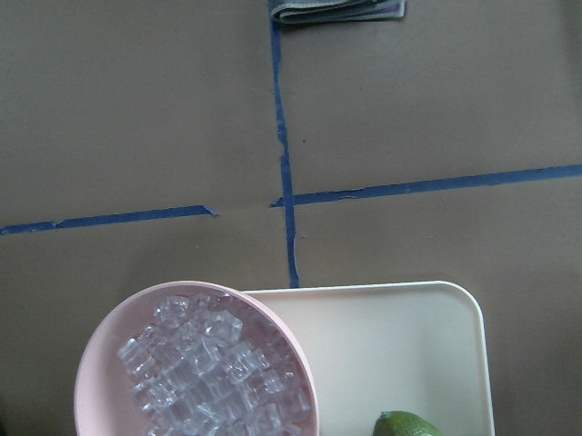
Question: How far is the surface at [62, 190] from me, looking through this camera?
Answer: 47.6 cm

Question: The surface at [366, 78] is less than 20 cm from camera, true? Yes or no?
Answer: No

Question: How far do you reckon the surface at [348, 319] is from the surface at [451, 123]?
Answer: 20.7 cm

